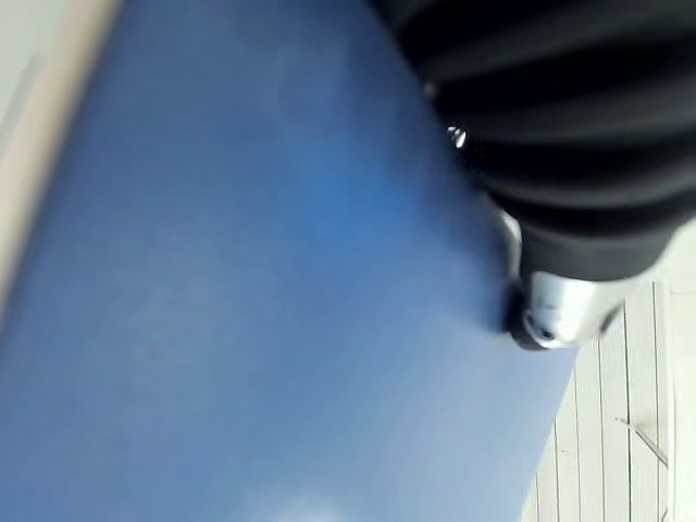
Depth order question: does the folder at <273, 283> come after pixel <485, 336> going away from the camera? Answer yes or no.
Answer:
no
Find the distance between pixel <88, 190> and the camera.
Answer:
around 1.6in
What's the camera depth reading for pixel <471, 450>?
Answer:
around 4.6in
